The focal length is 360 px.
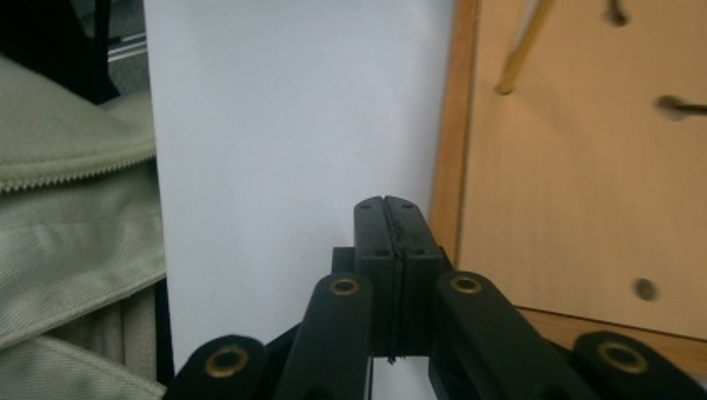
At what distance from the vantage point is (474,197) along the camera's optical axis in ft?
0.35

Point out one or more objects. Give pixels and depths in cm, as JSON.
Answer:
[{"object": "sleeve", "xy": [67, 242], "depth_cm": 14.8}]

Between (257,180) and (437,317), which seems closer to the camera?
(437,317)

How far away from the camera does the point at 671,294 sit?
3.61 inches

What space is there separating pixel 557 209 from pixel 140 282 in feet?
0.54

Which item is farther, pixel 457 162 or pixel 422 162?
pixel 422 162

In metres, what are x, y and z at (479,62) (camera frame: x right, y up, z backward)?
(0.047, 0.051, -0.135)

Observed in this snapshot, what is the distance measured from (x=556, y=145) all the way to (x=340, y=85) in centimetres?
9.5

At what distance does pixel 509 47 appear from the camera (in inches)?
5.31

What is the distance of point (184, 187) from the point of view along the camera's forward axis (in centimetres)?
15.1

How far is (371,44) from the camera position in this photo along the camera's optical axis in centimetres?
17.6

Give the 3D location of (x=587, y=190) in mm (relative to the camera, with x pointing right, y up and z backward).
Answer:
(68, 3, -104)

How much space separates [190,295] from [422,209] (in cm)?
9.3

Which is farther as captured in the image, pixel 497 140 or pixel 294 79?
pixel 294 79

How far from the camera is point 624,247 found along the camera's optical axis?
0.316ft

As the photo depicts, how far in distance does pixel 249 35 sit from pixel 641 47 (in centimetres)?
17.0

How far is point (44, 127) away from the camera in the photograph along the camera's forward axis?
0.544 feet

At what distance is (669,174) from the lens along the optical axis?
10.5 cm
